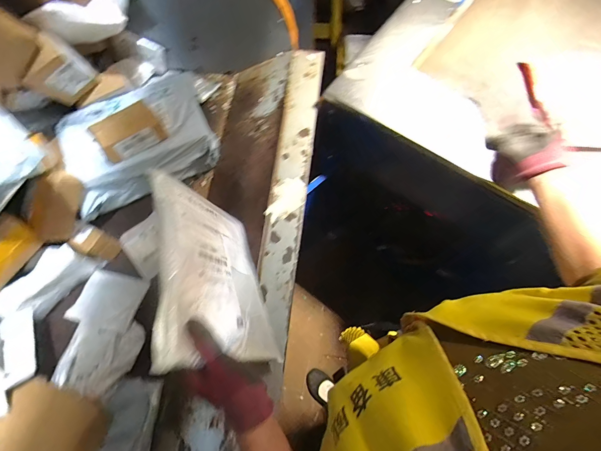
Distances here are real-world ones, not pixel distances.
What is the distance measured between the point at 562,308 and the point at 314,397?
1134 mm

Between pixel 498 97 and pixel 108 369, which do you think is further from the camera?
pixel 498 97

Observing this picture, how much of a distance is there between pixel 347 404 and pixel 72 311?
0.57 m

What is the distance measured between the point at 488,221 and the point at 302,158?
0.40 m

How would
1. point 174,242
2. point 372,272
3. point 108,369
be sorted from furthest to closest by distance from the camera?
point 372,272
point 108,369
point 174,242

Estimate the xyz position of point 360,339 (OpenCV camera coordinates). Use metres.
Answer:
(0.101, 0.191, 0.514)

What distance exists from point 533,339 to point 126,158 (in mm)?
684

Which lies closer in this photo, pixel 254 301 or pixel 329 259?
pixel 254 301

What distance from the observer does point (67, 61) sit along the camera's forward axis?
56.0 centimetres

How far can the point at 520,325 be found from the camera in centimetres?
27.3

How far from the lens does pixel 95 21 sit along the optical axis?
1.779 ft

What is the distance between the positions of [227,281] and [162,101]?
0.47 meters

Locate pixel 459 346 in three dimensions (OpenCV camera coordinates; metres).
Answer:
(0.154, 0.117, 0.297)

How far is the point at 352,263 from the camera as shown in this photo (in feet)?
4.13

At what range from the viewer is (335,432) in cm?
30.4

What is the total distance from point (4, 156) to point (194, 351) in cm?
34.5

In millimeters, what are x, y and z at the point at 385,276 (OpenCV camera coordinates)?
(332, 200, 1209)

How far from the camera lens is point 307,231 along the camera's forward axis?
1290 millimetres

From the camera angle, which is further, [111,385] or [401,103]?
[401,103]

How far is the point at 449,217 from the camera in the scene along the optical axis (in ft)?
2.31

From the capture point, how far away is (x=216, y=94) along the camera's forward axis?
81.3 centimetres

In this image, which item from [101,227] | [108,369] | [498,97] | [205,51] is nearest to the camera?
[108,369]

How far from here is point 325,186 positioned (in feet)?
3.77
